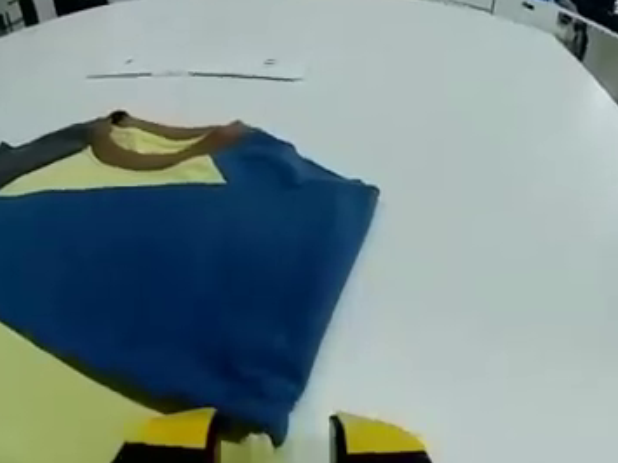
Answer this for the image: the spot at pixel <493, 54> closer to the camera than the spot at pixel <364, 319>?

no

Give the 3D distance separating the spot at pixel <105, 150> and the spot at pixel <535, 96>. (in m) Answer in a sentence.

The Euclidean distance from the spot at pixel <105, 150> to the spot at pixel <535, 96> measures 0.457 metres.

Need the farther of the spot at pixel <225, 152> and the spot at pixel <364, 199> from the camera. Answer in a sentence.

Looking at the spot at pixel <225, 152> and the spot at pixel <364, 199>, the one further back is the spot at pixel <225, 152>.

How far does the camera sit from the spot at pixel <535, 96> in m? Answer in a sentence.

From the lens, the spot at pixel <535, 96> is about 0.359 metres away.

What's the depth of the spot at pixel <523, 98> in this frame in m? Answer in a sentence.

The spot at pixel <523, 98> lies at roughly 0.350 metres from the camera.

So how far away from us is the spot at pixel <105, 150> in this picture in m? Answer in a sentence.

Looking through the camera, the spot at pixel <105, 150> is about 0.256 metres away.

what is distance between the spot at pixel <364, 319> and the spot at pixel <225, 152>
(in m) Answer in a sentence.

distance from the spot at pixel <364, 319> to the spot at pixel <225, 152> is roughly 0.152 metres

